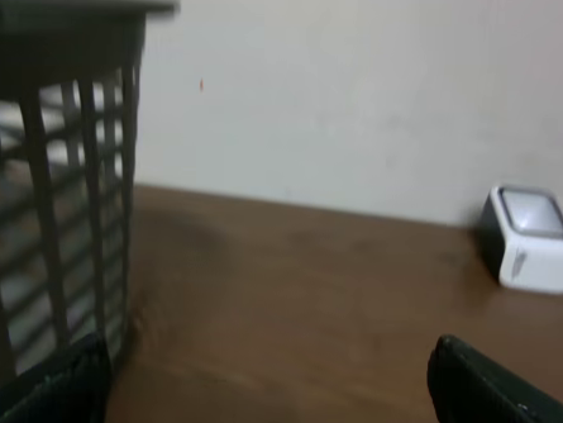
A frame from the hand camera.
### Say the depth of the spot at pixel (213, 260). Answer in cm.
50.0

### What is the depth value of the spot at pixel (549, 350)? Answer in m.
0.415

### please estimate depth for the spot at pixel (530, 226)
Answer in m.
0.502

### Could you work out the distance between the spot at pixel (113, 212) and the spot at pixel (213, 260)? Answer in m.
0.266

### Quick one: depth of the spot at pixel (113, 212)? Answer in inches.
9.5

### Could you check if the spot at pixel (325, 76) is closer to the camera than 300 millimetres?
No

